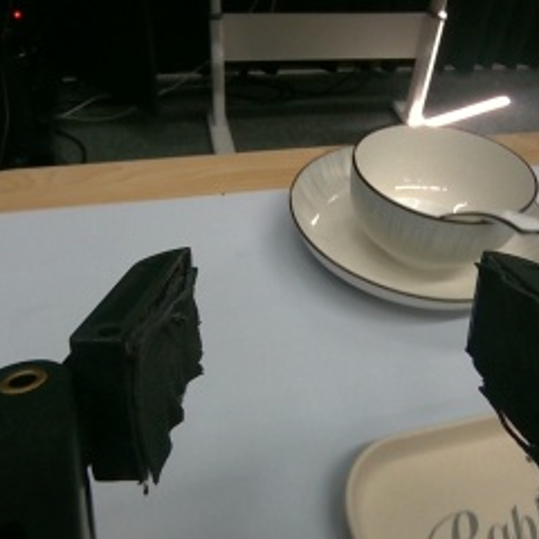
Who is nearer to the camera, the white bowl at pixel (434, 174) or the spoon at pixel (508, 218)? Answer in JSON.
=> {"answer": "spoon"}
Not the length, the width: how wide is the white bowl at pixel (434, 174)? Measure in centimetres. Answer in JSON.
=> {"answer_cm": 10.8}
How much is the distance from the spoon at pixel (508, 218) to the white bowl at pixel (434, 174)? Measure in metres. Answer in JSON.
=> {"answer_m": 0.096}
